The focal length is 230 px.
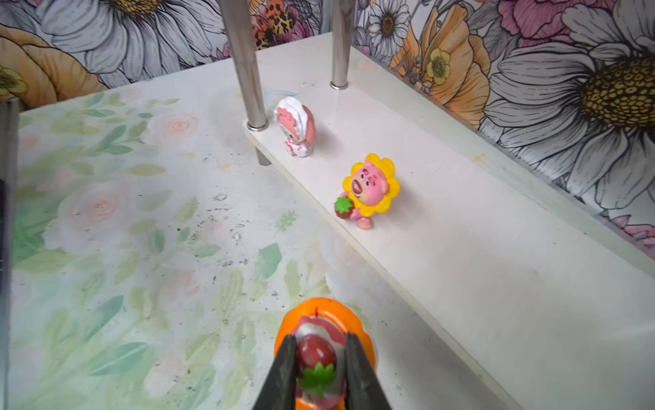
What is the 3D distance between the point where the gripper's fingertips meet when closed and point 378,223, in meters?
0.171

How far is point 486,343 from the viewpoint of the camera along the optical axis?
191 millimetres

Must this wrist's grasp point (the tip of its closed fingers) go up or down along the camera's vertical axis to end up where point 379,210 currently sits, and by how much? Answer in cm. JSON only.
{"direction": "up", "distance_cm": 5.6}

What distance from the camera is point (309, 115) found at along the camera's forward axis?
256 mm

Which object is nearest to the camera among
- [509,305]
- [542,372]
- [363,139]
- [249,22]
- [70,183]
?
[542,372]

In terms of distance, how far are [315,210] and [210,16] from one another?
513mm

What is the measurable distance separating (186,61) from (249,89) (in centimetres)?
41.0

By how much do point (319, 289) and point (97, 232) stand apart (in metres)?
0.301

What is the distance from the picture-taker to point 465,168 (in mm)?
296

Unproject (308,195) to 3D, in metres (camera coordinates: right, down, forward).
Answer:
(-0.014, -0.023, 0.268)

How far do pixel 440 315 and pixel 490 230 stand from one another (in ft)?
0.369

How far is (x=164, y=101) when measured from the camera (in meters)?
0.453

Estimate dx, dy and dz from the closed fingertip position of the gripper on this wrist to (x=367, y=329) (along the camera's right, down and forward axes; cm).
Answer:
(5.3, 6.5, 16.0)

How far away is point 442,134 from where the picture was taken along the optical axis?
432 mm

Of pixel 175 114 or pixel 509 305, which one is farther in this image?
pixel 175 114

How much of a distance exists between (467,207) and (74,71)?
733 mm

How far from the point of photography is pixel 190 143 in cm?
39.5

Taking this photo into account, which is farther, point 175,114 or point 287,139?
point 175,114

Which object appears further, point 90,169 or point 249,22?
point 90,169

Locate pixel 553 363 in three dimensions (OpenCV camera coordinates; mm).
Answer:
(189, 111, 185)

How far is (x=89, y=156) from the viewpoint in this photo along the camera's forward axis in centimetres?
37.1

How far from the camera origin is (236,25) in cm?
22.8

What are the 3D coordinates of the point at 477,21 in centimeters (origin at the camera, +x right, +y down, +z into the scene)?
(27.2, -31.9, 39.9)

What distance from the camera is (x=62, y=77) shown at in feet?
1.481

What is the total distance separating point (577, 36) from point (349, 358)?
499 mm

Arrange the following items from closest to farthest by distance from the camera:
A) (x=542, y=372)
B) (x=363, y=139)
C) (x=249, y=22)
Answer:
1. (x=542, y=372)
2. (x=249, y=22)
3. (x=363, y=139)

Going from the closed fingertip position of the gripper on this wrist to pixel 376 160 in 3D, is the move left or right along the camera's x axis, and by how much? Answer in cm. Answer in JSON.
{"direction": "right", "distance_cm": 5.5}
